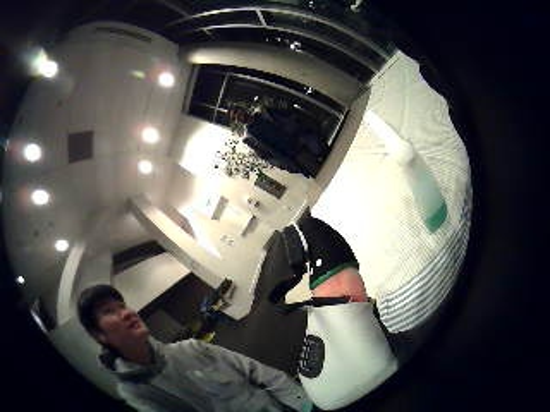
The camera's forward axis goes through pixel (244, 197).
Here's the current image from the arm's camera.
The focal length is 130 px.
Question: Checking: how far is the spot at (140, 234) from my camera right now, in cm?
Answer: 418.1 cm

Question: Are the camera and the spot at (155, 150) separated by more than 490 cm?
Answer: No

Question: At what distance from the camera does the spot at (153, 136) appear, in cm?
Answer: 310.5 cm

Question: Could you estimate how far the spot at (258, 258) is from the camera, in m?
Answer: 3.408 m

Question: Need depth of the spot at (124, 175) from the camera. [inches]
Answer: 111.9 in

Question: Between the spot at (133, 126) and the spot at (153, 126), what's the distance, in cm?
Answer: 62.3 cm

